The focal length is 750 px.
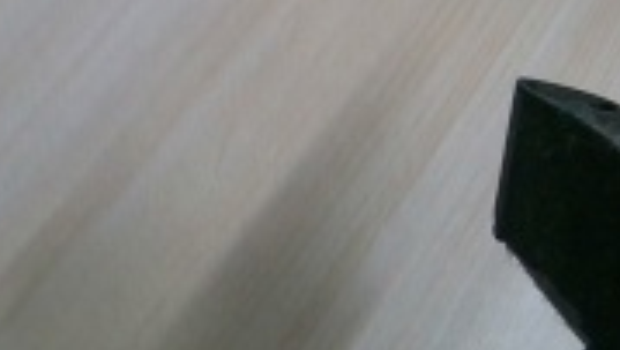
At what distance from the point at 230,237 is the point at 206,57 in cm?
3.4

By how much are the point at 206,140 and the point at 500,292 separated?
5.8cm

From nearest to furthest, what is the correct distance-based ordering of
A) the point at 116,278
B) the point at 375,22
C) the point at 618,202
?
the point at 618,202, the point at 116,278, the point at 375,22

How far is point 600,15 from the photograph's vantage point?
167mm

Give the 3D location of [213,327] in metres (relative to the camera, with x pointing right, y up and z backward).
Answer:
(-0.017, -0.025, -0.128)

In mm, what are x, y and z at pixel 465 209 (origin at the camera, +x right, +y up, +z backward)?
(28, -6, -146)

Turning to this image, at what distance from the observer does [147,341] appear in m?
0.124

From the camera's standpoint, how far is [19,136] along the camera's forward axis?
127 millimetres

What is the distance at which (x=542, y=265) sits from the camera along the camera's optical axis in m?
0.099

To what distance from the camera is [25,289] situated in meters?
0.121

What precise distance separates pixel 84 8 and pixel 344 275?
6.8 centimetres

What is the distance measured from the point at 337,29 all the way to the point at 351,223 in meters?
0.039

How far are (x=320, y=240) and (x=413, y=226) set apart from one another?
0.018m

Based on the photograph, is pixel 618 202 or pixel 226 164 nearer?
pixel 618 202

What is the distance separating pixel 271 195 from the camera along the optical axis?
0.136m

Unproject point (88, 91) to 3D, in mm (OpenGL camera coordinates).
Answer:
(-40, 15, -132)

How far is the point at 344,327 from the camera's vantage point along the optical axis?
5.26 inches

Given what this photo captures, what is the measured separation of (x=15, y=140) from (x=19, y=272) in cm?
2.3

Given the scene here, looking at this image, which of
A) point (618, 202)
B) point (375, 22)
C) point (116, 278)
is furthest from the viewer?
point (375, 22)

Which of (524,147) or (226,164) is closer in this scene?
(524,147)

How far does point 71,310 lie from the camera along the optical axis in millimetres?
122

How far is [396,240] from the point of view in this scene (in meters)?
0.141

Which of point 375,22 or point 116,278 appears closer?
point 116,278
